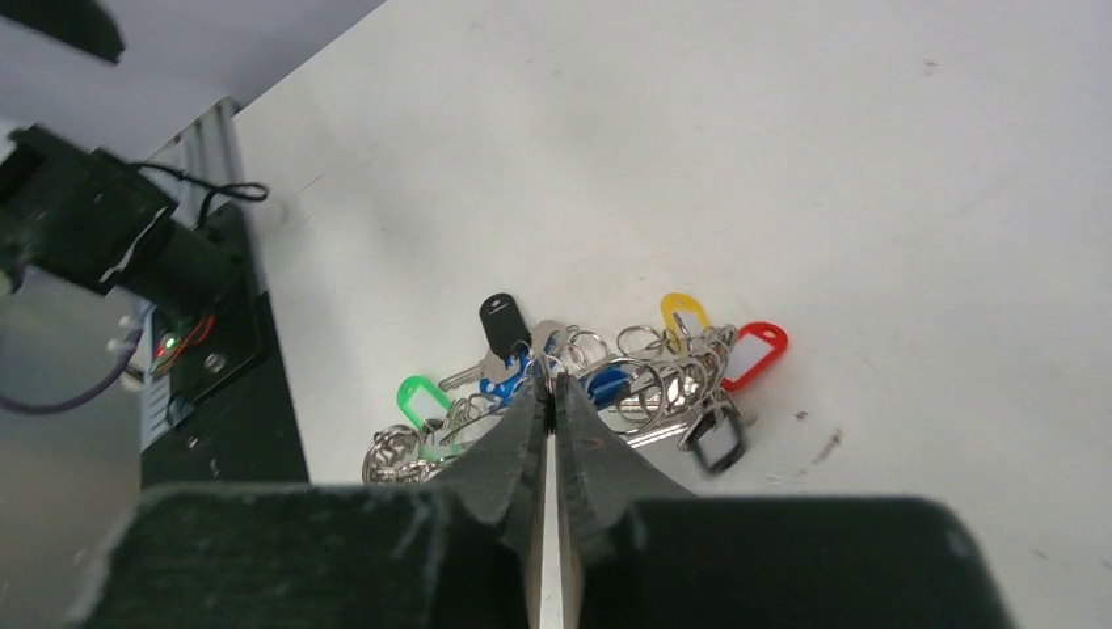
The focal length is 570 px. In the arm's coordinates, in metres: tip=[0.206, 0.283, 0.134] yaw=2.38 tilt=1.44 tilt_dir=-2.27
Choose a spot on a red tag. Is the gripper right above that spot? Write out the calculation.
Red tag: pixel (762, 337)
Spot straight below the gripper: (662, 494)
Gap right in the image ~ 0.053 m
Gap up in the image ~ 0.065 m
Image right, in the arm's axes = (cos(yaw), sin(yaw)) = (cos(2.38), sin(2.38)) = (-0.724, 0.690)
Image up, in the arm's axes = (-sin(yaw), cos(yaw)) = (-0.690, -0.724)
Move = gap right * image right + gap up * image up = 0.053 * (-0.724, 0.690) + 0.065 * (-0.690, -0.724) = (-0.083, -0.010) m
Goal = tip + move = (0.206, 0.283) + (-0.083, -0.010) = (0.123, 0.273) m
Distance to move = sqrt((-0.083)**2 + (-0.010)**2) = 0.084 m
Lined up (within 0.02 m)? 0.084 >= 0.02, so no
